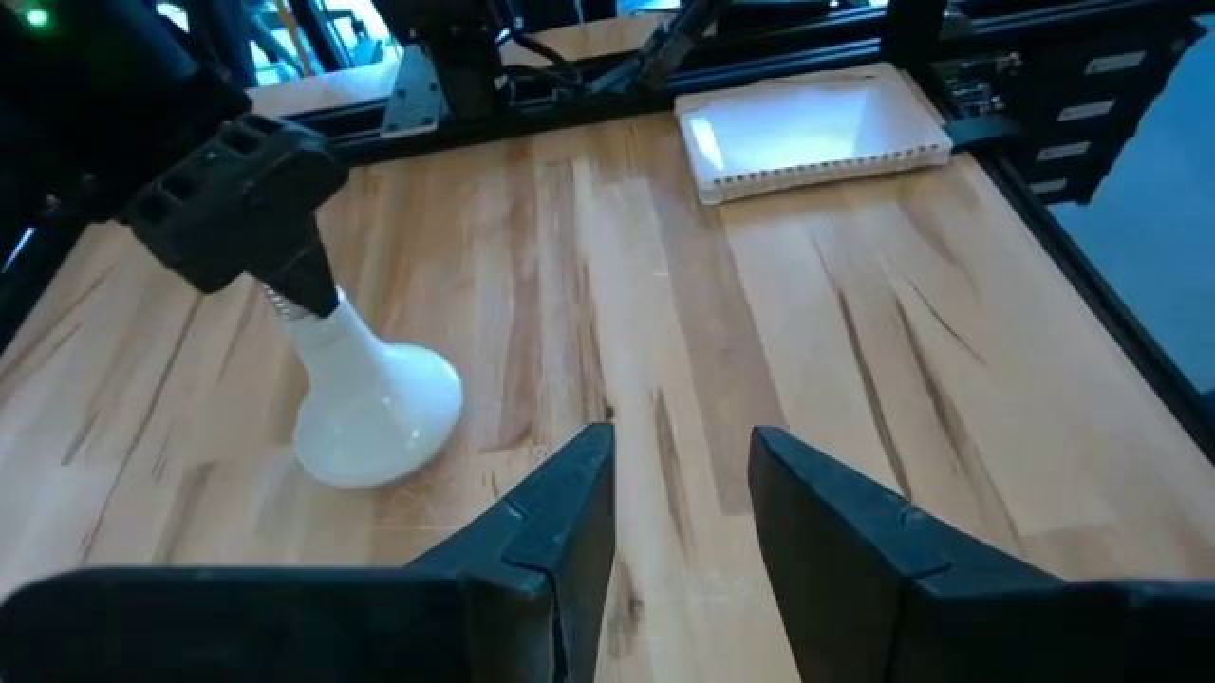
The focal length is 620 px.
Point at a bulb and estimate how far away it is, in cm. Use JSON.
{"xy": [376, 416], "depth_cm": 31.1}
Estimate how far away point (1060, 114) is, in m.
0.536
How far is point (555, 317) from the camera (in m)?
0.395
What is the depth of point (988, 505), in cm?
28.6
